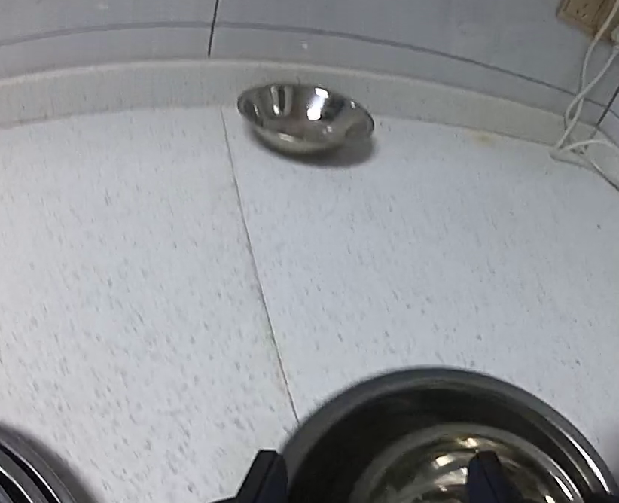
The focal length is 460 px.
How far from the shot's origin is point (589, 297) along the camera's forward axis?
36.3 cm

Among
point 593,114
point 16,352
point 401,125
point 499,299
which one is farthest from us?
point 593,114

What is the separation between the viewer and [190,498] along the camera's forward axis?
18.9 cm

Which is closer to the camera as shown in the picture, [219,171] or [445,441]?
[445,441]

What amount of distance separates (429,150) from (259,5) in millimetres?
241

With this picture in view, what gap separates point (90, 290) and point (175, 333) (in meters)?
0.067

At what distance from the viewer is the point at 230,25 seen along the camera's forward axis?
0.429 metres

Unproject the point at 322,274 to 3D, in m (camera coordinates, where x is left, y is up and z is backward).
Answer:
(-0.009, -0.016, -0.314)

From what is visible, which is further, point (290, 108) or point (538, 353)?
point (290, 108)

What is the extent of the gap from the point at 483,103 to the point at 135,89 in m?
0.416

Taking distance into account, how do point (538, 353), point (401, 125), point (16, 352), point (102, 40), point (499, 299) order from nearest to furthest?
point (16, 352), point (538, 353), point (499, 299), point (102, 40), point (401, 125)

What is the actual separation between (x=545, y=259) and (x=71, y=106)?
495mm

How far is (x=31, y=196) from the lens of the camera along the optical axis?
1.071 feet

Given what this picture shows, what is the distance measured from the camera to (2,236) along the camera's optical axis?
29.2 cm

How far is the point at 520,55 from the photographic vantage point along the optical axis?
1.706 feet

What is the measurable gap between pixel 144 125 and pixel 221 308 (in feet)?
0.797

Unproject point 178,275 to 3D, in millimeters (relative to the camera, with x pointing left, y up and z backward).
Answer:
(85, -13, -291)

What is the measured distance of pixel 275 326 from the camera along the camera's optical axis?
27.5cm

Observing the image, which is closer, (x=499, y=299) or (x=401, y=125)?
(x=499, y=299)

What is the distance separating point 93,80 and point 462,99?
426 mm

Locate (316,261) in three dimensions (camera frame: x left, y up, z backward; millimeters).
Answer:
(-5, -7, -323)

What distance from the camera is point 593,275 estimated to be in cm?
39.2

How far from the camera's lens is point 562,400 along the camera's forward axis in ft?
0.887
